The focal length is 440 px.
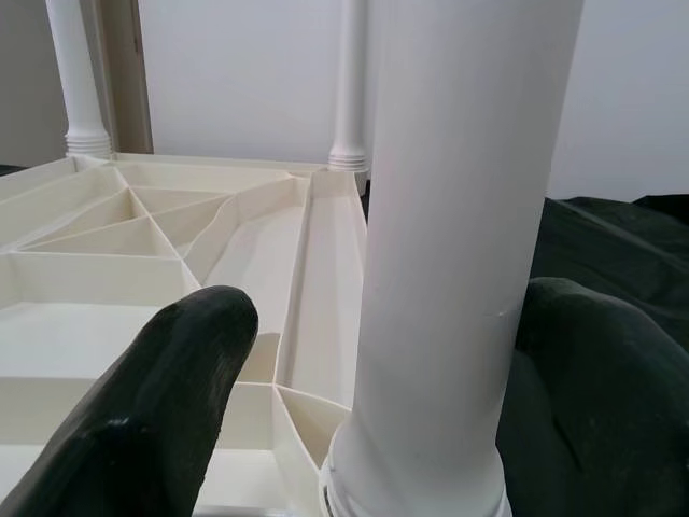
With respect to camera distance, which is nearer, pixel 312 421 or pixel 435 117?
pixel 435 117

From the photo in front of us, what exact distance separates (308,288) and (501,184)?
0.241 metres

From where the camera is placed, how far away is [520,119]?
70mm

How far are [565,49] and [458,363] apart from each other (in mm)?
57

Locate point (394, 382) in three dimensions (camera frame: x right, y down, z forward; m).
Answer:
(0.010, 0.026, 0.088)

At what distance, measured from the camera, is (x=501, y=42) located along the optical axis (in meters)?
0.066

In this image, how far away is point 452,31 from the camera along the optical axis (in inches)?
2.59

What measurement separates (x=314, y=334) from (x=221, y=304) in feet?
0.542

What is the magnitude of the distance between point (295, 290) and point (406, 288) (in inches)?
8.54

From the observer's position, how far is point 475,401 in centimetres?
8.8

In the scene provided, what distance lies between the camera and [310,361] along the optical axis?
223 mm

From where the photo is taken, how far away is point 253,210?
463mm

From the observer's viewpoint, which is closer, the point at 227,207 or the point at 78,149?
the point at 227,207

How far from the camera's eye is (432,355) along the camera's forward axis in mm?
83

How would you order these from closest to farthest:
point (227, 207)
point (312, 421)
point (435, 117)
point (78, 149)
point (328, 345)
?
point (435, 117)
point (312, 421)
point (328, 345)
point (227, 207)
point (78, 149)

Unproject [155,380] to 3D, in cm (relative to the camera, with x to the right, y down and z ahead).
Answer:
(-2.7, 1.8, 6.2)

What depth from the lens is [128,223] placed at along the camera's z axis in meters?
0.339

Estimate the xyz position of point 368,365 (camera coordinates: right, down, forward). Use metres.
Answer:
(0.005, 0.024, 0.093)

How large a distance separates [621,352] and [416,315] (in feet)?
0.108

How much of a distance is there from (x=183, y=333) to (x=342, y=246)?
1.051 feet

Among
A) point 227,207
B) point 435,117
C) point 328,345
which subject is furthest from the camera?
point 227,207

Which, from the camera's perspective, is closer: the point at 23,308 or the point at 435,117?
the point at 435,117

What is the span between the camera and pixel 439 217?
75 mm
